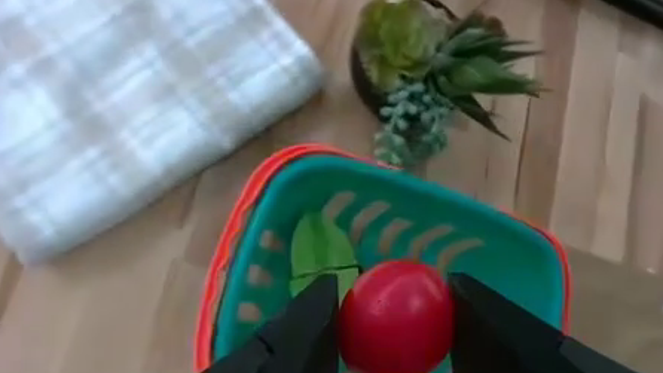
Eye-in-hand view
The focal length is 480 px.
Q: Compare the spot at pixel <301, 130> with the spot at pixel <470, 222>: which one is closer to the camera?
A: spot at pixel <470, 222>
Q: What's the z-distance of the teal basket at pixel <515, 247> from the camera (meters)? Leave out the unit.
A: 0.341
Q: What is the Euclidean distance between the spot at pixel <127, 278> and the spot at pixel <470, 222> (meters)? Leave out the unit.
A: 0.243
Q: What's the distance between the spot at pixel <49, 161> and the teal basket at pixel <515, 247> (meters)? Leave out the unit.
A: 0.321
Q: The spot at pixel <49, 161> and the spot at pixel <326, 17>: which is further from the camera?
A: spot at pixel <326, 17>
Q: How far off is the spot at pixel <127, 278> from whoever took this picture (meters)? Leave out the unit.
A: 0.340
